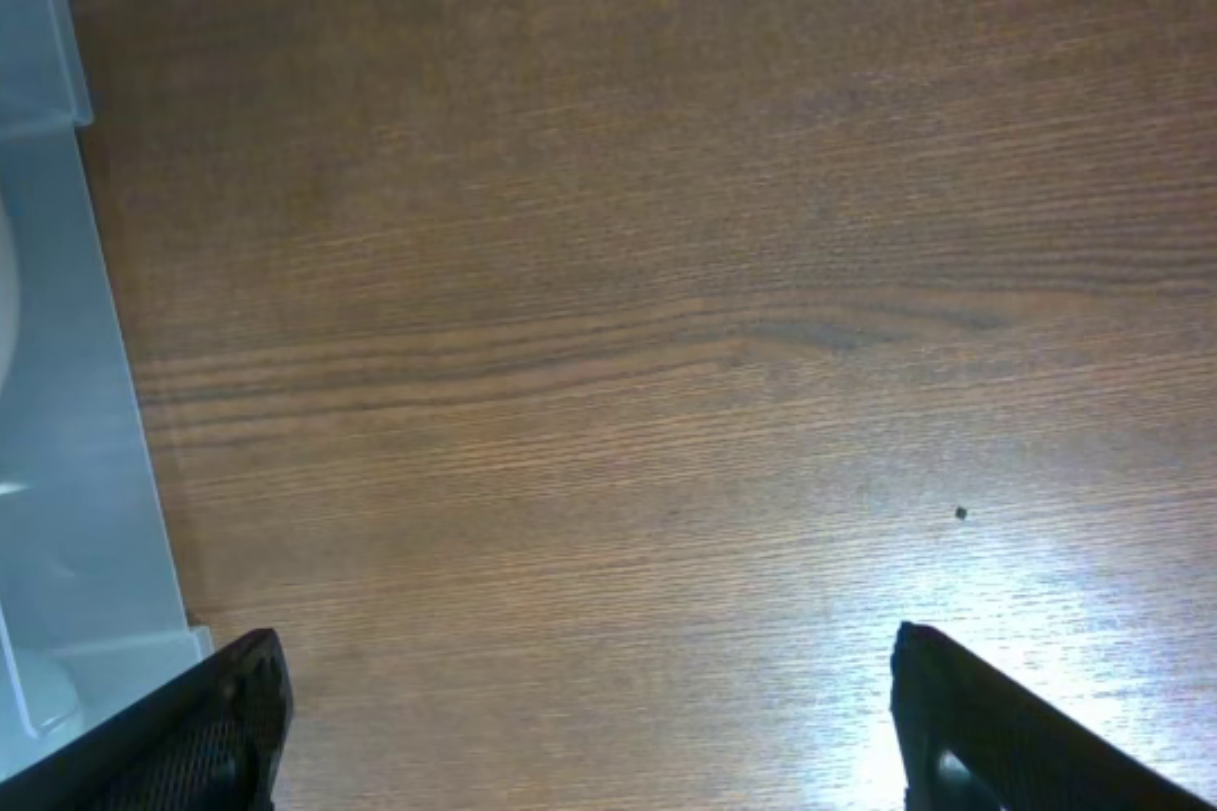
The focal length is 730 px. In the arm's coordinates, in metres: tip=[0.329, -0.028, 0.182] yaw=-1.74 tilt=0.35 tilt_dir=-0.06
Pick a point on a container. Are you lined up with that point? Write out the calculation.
Container: pixel (25, 629)
Where the gripper would land: (594, 453)
Offset right in the picture ≈ -0.237 m
Offset up in the picture ≈ -0.078 m
Picture right, in the arm's axes = (cos(yaw), sin(yaw)) = (cos(-1.74), sin(-1.74)) = (-0.168, -0.986)
Picture up, in the arm's axes = (-sin(yaw), cos(yaw)) = (0.986, -0.168)
Move = offset right · picture right + offset up · picture up = -0.237 · (-0.168, -0.986) + (-0.078) · (0.986, -0.168) = (-0.037, 0.247) m
New position = tip + move = (0.329, -0.028) + (-0.037, 0.247) = (0.292, 0.219) m
Length of the move = √((-0.037)² + 0.247²) = 0.250 m
Lined up (within 0.02 m)? 0.250 ≥ 0.02, so no
